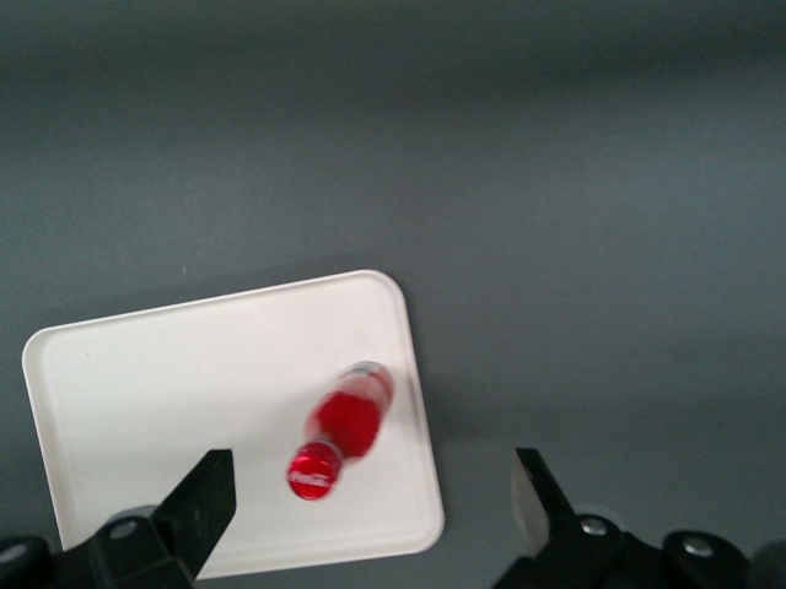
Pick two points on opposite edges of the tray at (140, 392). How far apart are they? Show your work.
Real size: about 34.0 cm
Edges: (47, 474), (422, 405)
Size in the image = sqrt((422 - 47)^2 + (474 - 405)^2) = 381 px
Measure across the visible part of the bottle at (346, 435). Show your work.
Real size: about 4.2 cm
Edges: (313, 409), (367, 452)
Size in the image = sqrt((367 - 313)^2 + (452 - 409)^2) = 69 px
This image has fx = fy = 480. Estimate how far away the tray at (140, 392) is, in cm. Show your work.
Depth = focal length * real size / size in the image = 480 * 34.0 / 381 = 42.8 cm
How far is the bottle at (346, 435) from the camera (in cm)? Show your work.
Depth = focal length * real size / size in the image = 480 * 4.2 / 69 = 29.2 cm
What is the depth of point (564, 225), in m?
0.373
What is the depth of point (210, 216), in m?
0.391
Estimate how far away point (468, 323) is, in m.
0.384
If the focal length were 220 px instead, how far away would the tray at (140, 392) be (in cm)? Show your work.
Depth = focal length * real size / size in the image = 220 * 34.0 / 381 = 19.6 cm
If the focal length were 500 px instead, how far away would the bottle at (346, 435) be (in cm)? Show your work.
Depth = focal length * real size / size in the image = 500 * 4.2 / 69 = 30.4 cm
